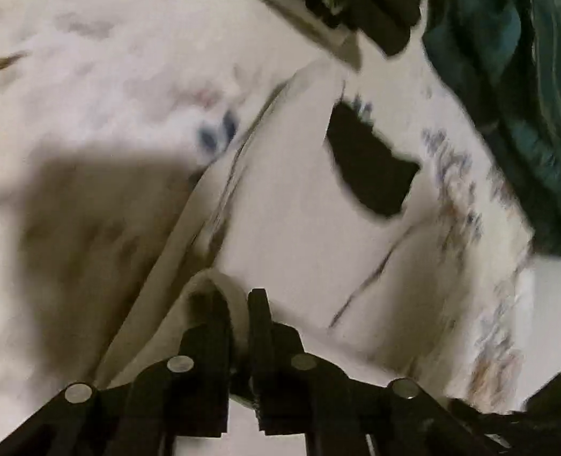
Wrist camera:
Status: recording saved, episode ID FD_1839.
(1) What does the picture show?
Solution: A black gripper is at a fold of a light-coloured cloth or garment with a dark patch, lying on pale floral fabric.
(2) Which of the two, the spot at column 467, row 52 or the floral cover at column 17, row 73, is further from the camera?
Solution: the spot at column 467, row 52
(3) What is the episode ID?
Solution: FD_1839
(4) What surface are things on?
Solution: They are on a pale fabric with a floral pattern.
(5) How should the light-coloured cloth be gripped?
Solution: Pinch a raised fold gently.
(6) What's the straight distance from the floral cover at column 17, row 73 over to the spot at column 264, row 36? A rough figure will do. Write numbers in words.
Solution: twenty-two centimetres
